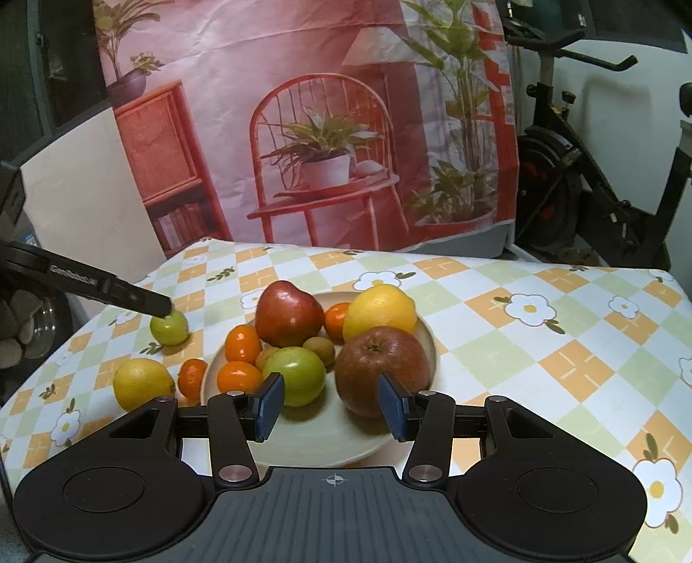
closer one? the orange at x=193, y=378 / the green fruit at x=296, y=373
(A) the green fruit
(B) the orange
A

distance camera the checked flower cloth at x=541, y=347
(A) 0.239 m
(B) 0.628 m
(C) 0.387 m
A

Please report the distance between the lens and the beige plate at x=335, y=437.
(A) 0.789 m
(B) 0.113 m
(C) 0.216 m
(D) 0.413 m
C

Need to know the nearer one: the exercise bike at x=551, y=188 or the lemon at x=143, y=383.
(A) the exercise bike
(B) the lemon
B

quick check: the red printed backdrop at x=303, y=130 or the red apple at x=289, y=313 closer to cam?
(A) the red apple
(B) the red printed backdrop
A

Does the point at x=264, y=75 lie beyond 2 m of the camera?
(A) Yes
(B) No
B

